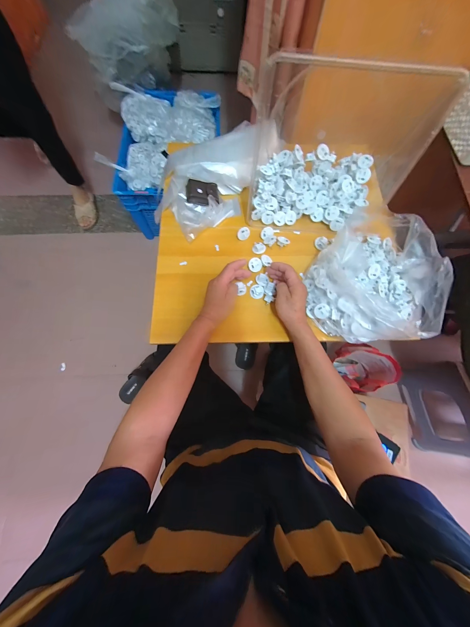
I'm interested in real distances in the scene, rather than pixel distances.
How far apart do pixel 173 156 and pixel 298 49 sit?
454 mm

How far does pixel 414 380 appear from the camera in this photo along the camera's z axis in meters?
0.900

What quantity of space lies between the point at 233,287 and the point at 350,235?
0.832ft

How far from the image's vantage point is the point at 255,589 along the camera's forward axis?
18.1 cm

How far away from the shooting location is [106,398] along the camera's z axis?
1089mm

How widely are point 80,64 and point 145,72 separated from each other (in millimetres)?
875

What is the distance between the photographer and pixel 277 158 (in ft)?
1.753

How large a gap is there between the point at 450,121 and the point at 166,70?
1.276 metres

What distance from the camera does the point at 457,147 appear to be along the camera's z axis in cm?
61.2

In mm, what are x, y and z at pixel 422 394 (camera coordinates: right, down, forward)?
(706, 305, 849)

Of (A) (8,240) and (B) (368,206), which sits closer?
(B) (368,206)

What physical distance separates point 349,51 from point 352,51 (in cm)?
1.3

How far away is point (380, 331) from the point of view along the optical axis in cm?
47.7

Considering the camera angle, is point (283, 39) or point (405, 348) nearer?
point (283, 39)

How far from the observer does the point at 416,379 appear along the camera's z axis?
89.6cm

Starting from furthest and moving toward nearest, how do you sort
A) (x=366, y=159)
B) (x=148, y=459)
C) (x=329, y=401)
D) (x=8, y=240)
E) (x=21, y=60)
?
(x=8, y=240) → (x=21, y=60) → (x=366, y=159) → (x=329, y=401) → (x=148, y=459)

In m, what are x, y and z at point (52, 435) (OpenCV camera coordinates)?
(-0.769, 0.511, 0.946)

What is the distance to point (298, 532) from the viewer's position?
22.4cm

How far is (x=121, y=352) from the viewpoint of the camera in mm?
1152

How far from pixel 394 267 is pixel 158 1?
66.74 inches

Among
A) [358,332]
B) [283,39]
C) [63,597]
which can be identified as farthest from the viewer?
[283,39]

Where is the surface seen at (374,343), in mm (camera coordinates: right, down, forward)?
(639, 138, 1029)

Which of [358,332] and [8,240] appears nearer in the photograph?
[358,332]
